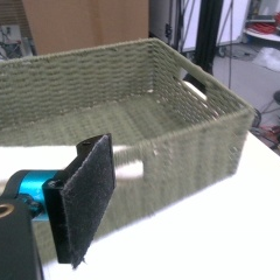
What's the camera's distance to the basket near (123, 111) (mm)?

490mm.

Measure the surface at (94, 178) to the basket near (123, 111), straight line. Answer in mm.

I get 413mm.

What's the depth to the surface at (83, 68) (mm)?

Its depth is about 445mm.

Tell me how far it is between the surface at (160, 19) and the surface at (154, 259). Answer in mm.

That's roughly 2118mm.

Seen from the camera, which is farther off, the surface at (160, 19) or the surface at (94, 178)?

I'd go with the surface at (160, 19).

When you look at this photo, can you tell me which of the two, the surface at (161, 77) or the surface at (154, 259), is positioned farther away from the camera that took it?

The surface at (161, 77) is further away.

